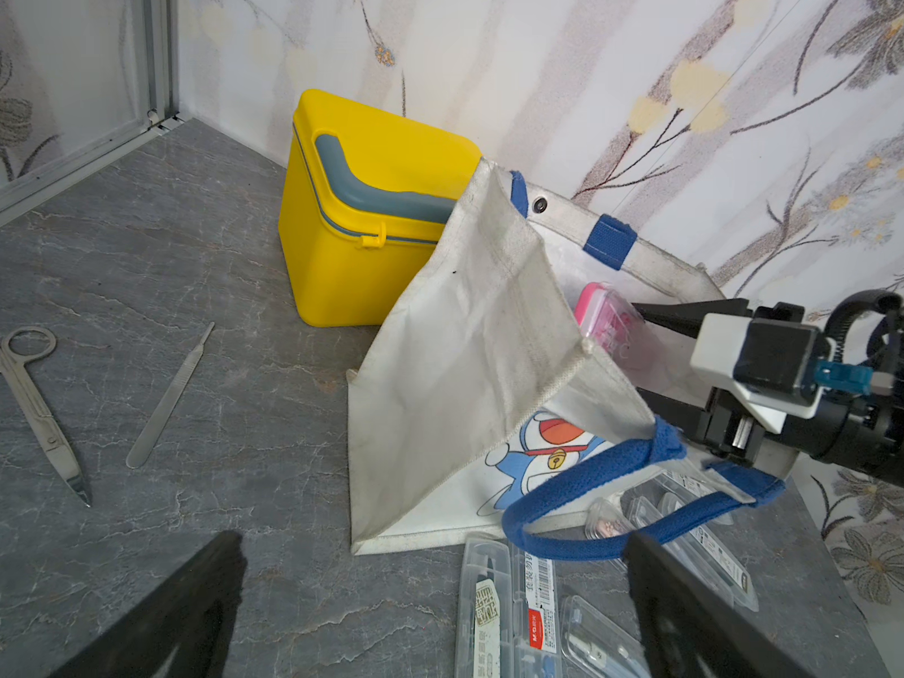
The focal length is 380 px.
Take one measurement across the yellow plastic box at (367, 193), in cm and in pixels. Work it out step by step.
Real size ≈ 20.3 cm
Edge pixels: (325, 326), (393, 114)
Size in pixels = √((393 - 325)² + (326 - 114)²) = 223 px
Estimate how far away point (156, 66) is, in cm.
44.4
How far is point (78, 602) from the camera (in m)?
0.208
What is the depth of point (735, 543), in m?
0.493
